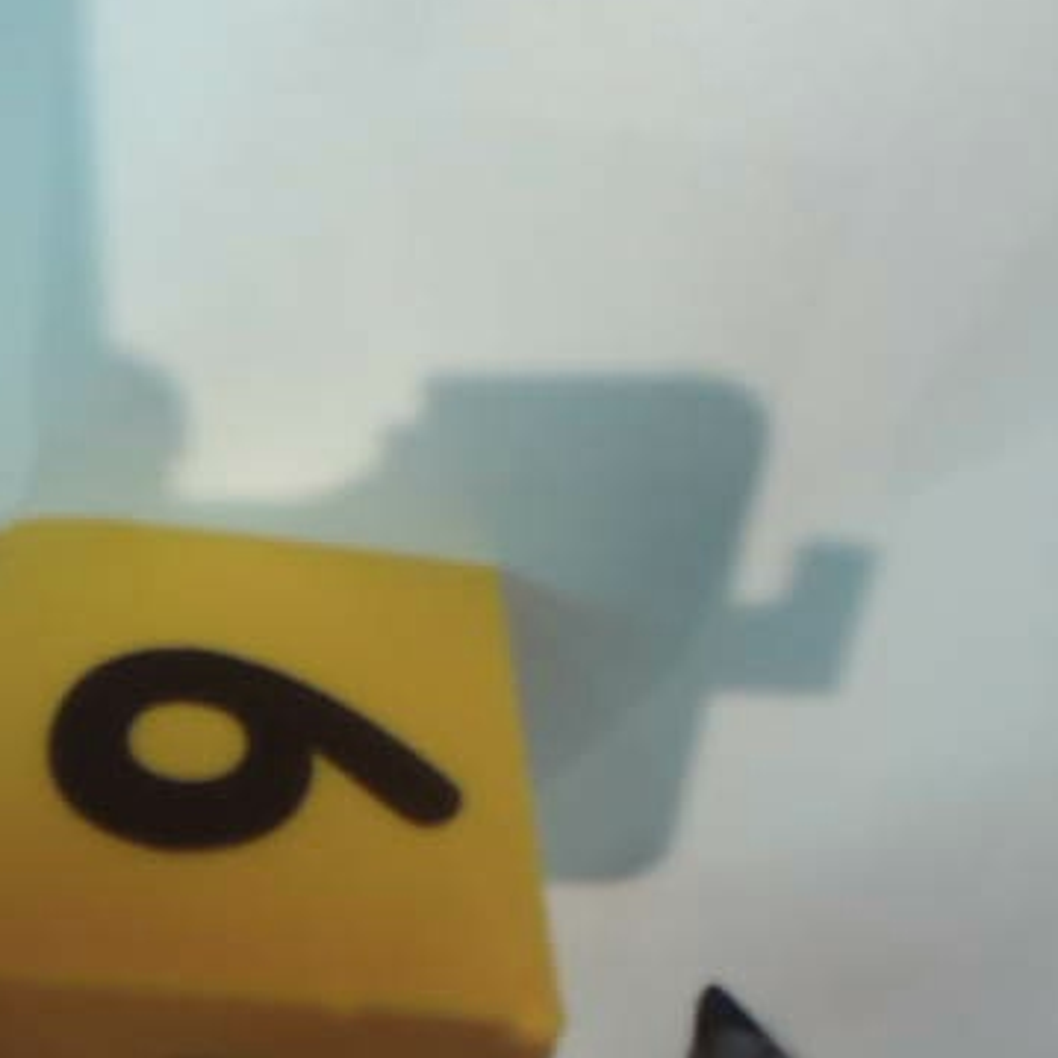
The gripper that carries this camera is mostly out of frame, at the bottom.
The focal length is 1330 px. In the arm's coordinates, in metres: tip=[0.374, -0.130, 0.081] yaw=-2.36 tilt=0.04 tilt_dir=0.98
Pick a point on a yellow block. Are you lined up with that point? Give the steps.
Yellow block: at (181, 823)
Where the gripper would land: (215, 1034)
Offset right in the image ≈ -0.002 m
Offset up in the image ≈ 0.015 m
Image right, in the arm's axes = (cos(yaw), sin(yaw)) = (cos(-2.36), sin(-2.36)) = (-0.710, -0.704)
Image up, in the arm's axes = (-sin(yaw), cos(yaw)) = (0.704, -0.710)
Move = offset right × image right + offset up × image up = -0.002 × (-0.710, -0.704) + 0.015 × (0.704, -0.710) = (0.012, -0.009) m
Target = tip + move = (0.374, -0.130) + (0.012, -0.009) = (0.386, -0.139) m
Length of the move = √(0.012² + (-0.009)²) = 0.015 m
Lined up (within 0.02 m)? 0.015 < 0.02, so yes
